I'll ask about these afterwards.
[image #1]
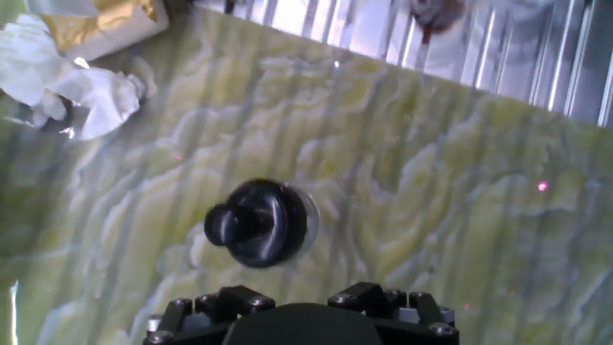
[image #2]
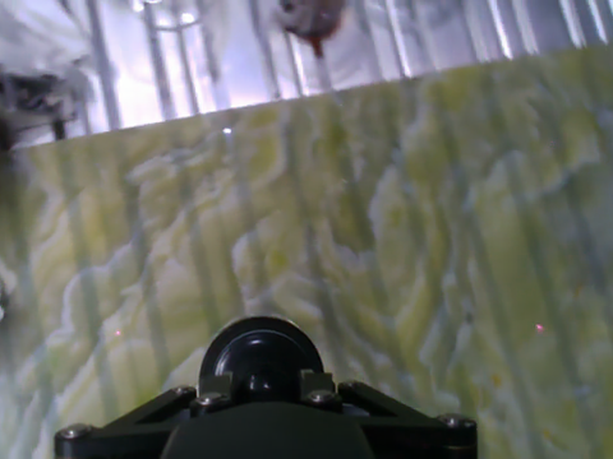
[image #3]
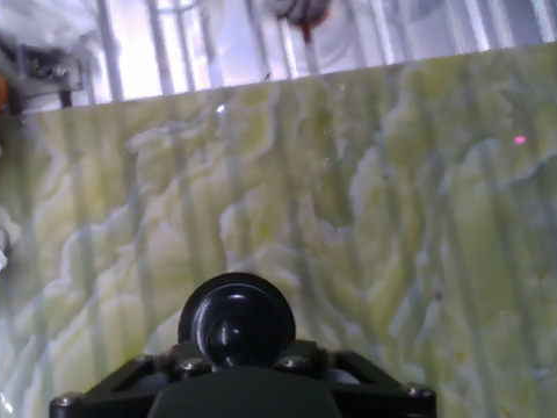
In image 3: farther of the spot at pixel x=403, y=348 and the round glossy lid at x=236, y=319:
the spot at pixel x=403, y=348
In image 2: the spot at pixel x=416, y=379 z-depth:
41.2 cm
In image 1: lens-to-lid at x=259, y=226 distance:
29.5 cm
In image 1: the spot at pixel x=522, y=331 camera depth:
43.6 cm
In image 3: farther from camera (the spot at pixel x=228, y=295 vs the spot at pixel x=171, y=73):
the spot at pixel x=171, y=73
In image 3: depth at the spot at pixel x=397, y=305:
40.5 cm
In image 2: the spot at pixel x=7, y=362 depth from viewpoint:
38.5 cm
